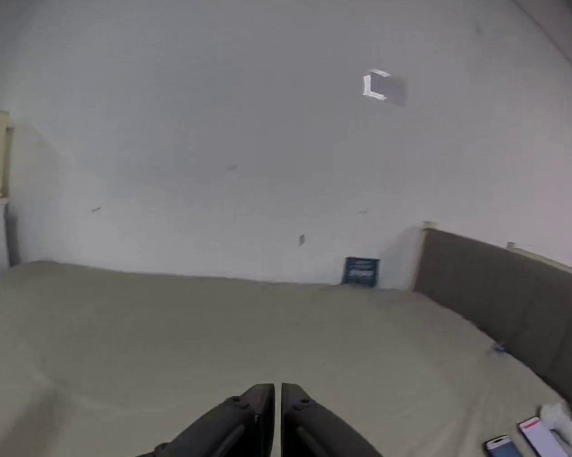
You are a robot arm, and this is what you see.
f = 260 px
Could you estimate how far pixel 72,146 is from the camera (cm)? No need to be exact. Around 93 cm.
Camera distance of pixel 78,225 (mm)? Around 976 mm.
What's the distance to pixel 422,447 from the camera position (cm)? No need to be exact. Around 27 cm.
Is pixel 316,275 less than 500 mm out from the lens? No.
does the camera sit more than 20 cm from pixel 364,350 Yes.
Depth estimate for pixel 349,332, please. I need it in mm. Around 655 mm.
